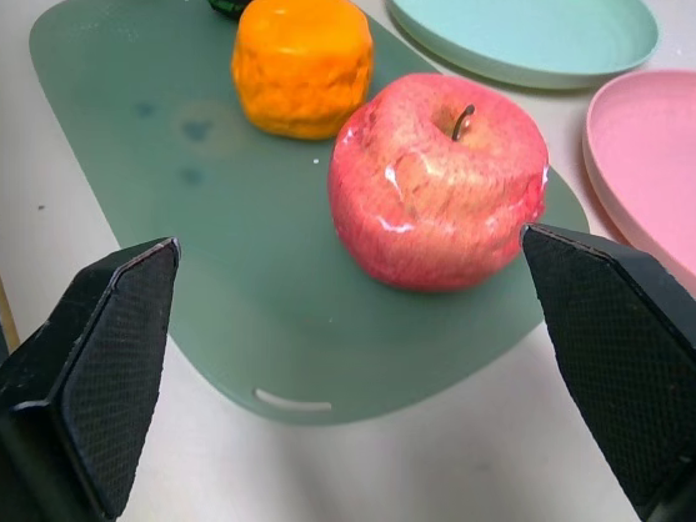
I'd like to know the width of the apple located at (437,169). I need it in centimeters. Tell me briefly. For the apple located at (437,169), the width is 7.5 cm.
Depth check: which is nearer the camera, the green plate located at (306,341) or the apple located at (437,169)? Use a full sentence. From the camera's viewpoint, the closer of the green plate located at (306,341) and the apple located at (437,169) is the apple.
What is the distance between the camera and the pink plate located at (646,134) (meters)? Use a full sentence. Relative to the camera, the pink plate located at (646,134) sits at a depth of 0.283 m.
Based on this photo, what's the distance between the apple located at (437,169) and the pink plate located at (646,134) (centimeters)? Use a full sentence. Measured in 3D, the distance from the apple located at (437,169) to the pink plate located at (646,134) is 20.3 cm.
